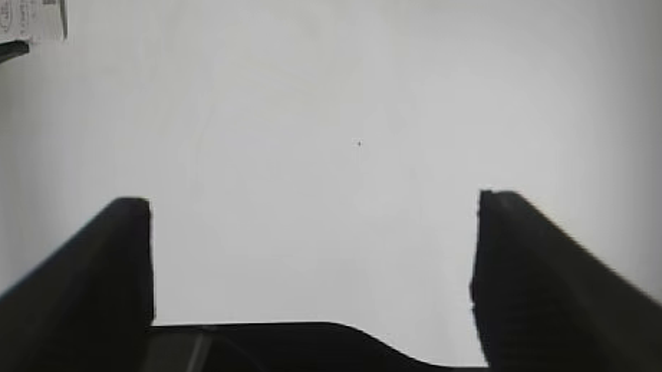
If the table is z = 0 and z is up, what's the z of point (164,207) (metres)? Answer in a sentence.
Its height is 0.000 m.
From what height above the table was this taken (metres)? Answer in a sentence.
The camera is at 0.321 m.
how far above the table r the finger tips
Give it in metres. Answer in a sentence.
The drop is 0.213 m.
